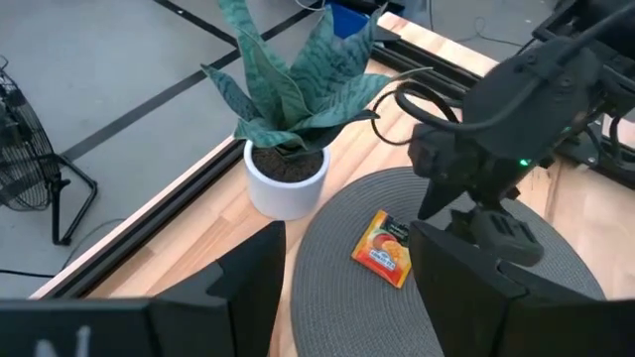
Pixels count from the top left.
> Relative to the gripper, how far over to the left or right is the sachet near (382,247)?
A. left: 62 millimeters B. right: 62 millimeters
B. right: 62 millimeters
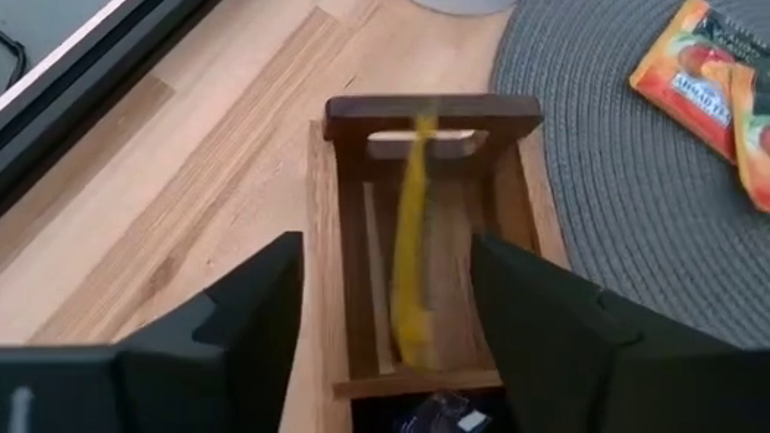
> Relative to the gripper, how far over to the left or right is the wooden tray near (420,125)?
right: 13 millimeters
